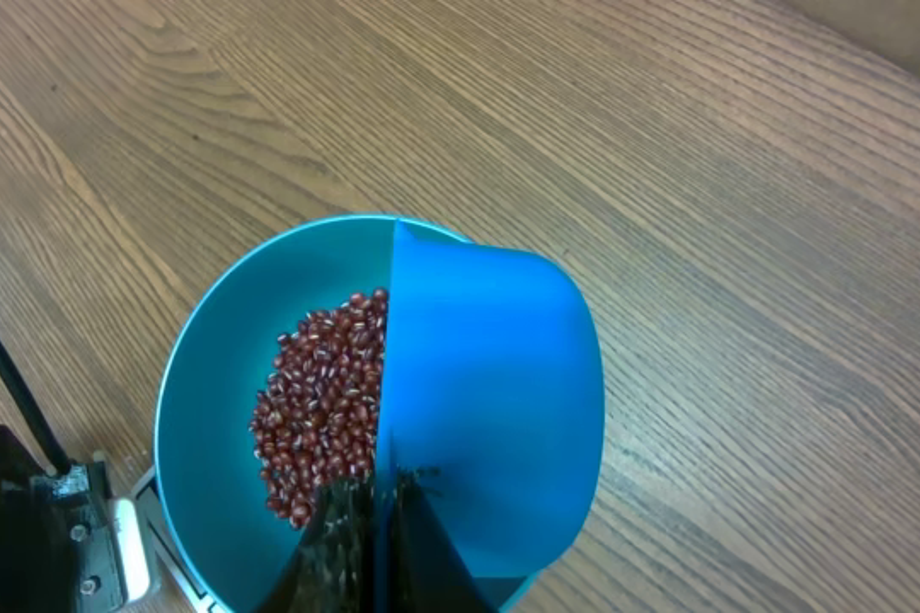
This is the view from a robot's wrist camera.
### Follow the gripper's pointing line: does it get within 1.2 centimeters of the scoop? Yes or no?
No

### How far should I advance the hand so its fingertips are level with the scoop? Measure in centimeters. Digits only.
1.2

### would 6.3 centimeters of forward travel leave the gripper short of the bowl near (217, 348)
Yes or no?
Yes

### What's the along-axis gap between the gripper tips and the beans? Measure in centimeters. Digits only.
14.2

